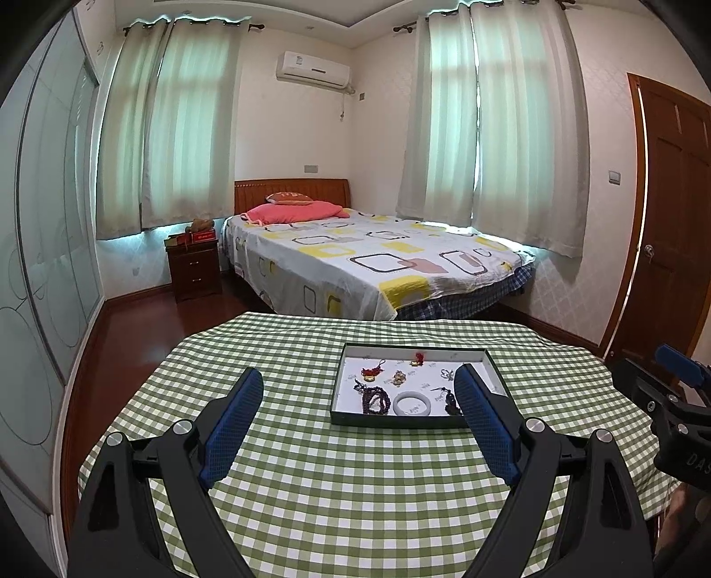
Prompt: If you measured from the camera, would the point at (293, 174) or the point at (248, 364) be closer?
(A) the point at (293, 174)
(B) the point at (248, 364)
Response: (B) the point at (248, 364)

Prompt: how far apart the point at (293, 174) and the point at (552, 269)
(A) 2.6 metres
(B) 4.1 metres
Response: (A) 2.6 metres

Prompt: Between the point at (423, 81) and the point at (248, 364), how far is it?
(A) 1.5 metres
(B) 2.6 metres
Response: (B) 2.6 metres

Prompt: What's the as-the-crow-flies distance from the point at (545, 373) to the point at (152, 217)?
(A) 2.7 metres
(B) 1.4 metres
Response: (A) 2.7 metres

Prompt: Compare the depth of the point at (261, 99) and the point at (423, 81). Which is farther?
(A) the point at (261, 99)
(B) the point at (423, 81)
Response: (A) the point at (261, 99)

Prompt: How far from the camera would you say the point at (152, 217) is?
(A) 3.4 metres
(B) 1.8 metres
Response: (B) 1.8 metres

